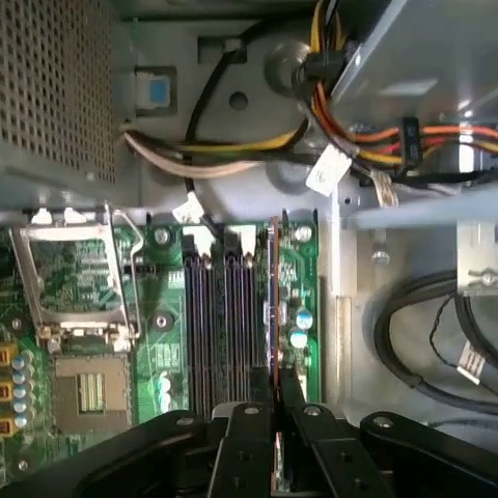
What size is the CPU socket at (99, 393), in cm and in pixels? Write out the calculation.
Physical span ~ 3.9 cm
Edge pixels: (53, 395), (129, 393)
Span in the image = sqrt((129 - 53)**2 + (395 - 393)**2) = 76 px
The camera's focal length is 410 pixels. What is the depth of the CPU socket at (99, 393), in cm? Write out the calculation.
Depth = focal length * physical span / span in the image = 410 * 3.9 / 76 = 21.0 cm
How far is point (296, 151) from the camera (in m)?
0.207
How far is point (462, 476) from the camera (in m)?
0.086
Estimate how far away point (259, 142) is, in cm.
20.9
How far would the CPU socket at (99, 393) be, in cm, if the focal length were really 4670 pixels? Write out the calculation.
Depth = focal length * physical span / span in the image = 4670 * 3.9 / 76 = 239.6 cm
